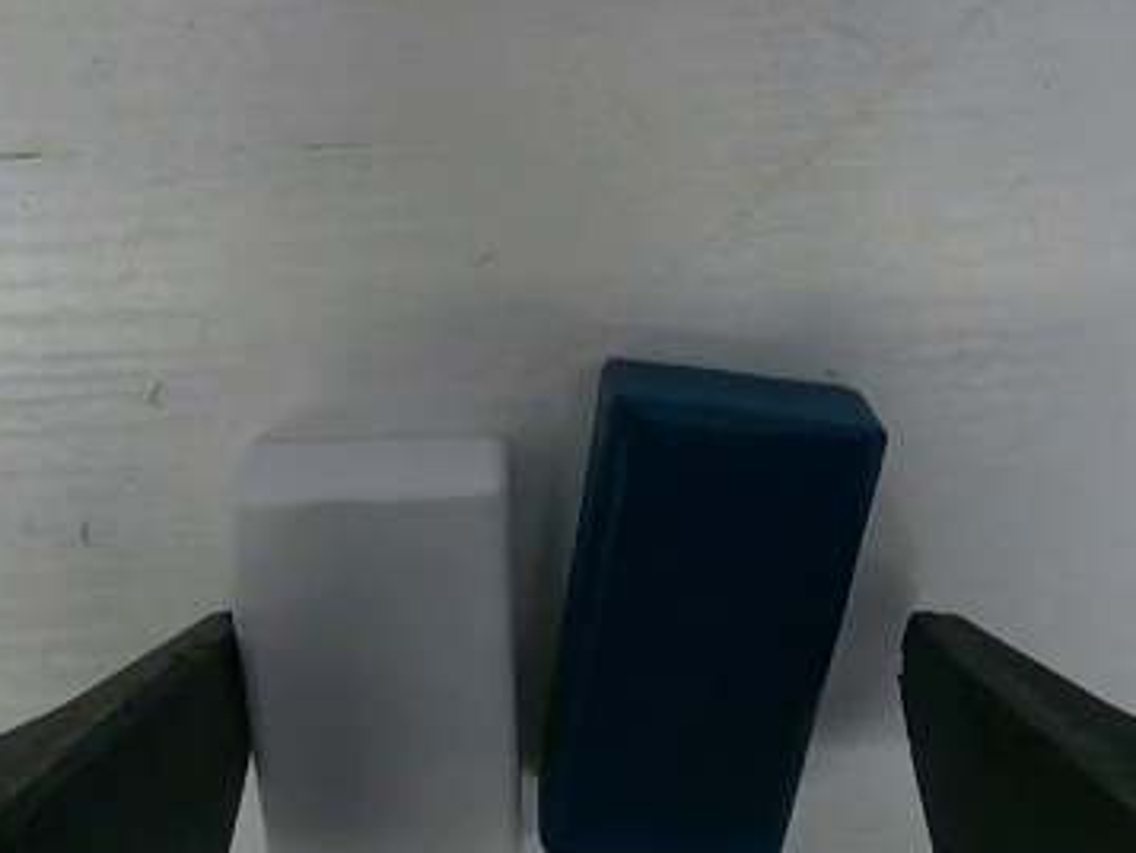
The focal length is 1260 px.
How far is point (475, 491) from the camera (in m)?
0.129
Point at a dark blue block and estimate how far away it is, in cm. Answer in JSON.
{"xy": [704, 606], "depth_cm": 13.5}
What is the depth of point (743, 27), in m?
0.124
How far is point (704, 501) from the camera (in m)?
0.130
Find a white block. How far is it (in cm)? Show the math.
Position in the image: (380, 641)
Endpoints: (245, 684), (512, 674)
Size in pixels = sqrt((512 - 245)^2 + (684 - 674)^2) = 267 px
Real size: about 2.9 cm
Distance = focal length * real size / size in pixels = 1260 * 2.9 / 267 = 13.7 cm
